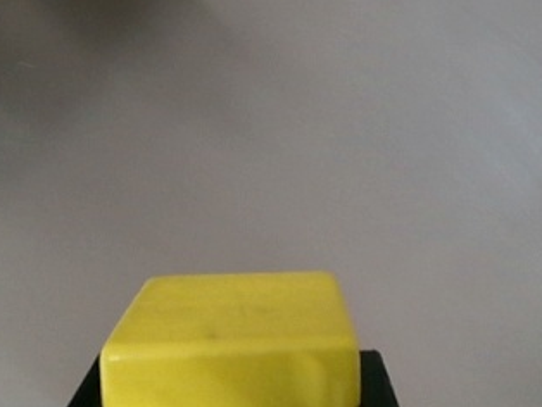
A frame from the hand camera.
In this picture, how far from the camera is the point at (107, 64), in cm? Approximately 49.4 cm.
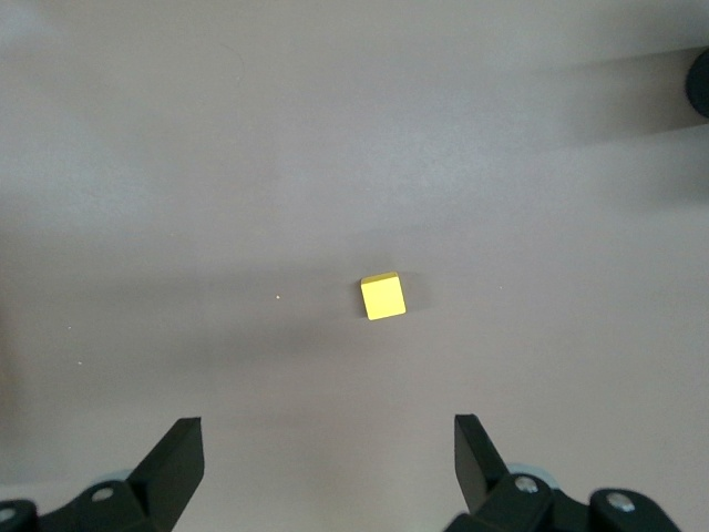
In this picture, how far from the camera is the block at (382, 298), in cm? Approximately 55.8 cm.
